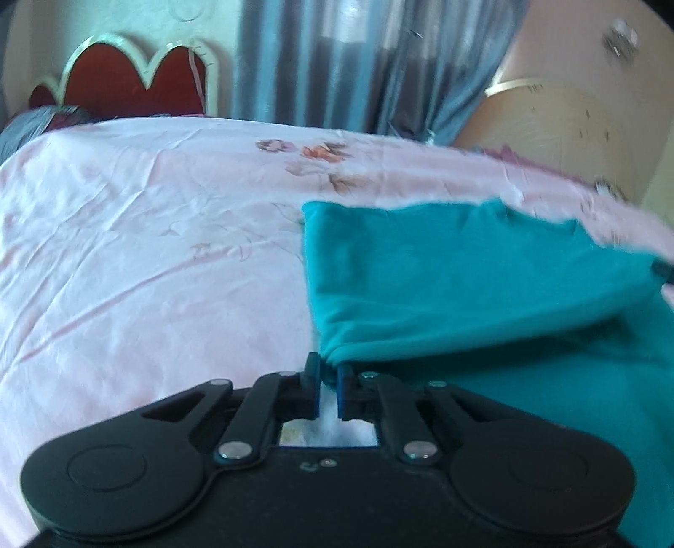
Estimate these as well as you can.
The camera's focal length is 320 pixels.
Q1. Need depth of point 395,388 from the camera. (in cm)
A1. 9.6cm

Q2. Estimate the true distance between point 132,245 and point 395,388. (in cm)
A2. 23.0cm

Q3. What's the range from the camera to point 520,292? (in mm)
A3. 232mm

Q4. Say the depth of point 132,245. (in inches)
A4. 8.6in

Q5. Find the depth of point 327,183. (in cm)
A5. 32.0cm

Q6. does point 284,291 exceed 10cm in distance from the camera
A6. yes

